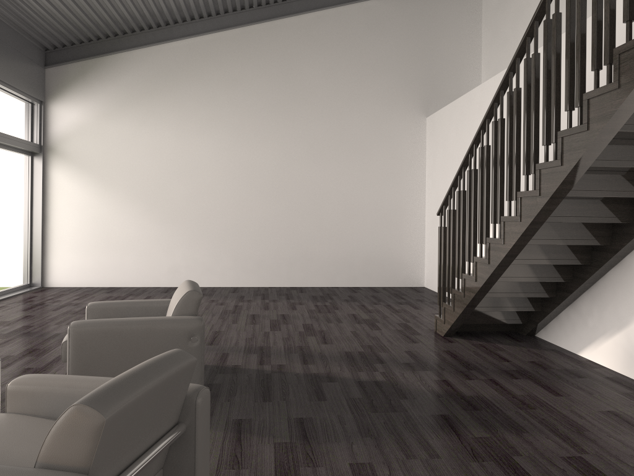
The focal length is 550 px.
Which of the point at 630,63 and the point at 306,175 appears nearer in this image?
the point at 630,63

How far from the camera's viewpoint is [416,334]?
225 inches

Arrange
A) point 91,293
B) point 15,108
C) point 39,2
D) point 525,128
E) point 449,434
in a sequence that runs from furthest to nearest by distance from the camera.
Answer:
point 15,108, point 91,293, point 39,2, point 525,128, point 449,434

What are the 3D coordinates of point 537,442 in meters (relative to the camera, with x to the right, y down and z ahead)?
(1.20, 1.23, 2.99)

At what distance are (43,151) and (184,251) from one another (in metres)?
2.86

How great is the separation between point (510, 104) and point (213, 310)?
4.54 m

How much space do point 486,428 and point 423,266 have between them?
21.8 feet

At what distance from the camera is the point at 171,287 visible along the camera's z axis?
931cm

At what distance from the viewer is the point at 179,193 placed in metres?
9.35

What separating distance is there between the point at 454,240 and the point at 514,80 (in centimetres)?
219

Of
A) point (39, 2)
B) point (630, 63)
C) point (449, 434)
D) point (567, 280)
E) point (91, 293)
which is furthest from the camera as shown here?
point (91, 293)

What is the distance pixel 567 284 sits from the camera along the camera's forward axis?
494 cm

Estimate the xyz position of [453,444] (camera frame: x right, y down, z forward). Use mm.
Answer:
(733, 1223, 2946)

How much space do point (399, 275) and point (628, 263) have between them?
555 centimetres

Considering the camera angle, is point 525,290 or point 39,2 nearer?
point 525,290

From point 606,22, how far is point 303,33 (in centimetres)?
714

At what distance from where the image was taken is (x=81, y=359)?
11.1 feet

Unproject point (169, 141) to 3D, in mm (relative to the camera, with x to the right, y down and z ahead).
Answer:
(-2502, -1277, 9336)

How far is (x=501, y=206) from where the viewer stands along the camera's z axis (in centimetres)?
433

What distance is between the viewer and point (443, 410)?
347 centimetres

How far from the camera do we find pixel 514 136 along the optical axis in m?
4.07

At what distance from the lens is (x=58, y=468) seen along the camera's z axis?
4.82ft

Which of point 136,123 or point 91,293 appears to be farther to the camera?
point 136,123
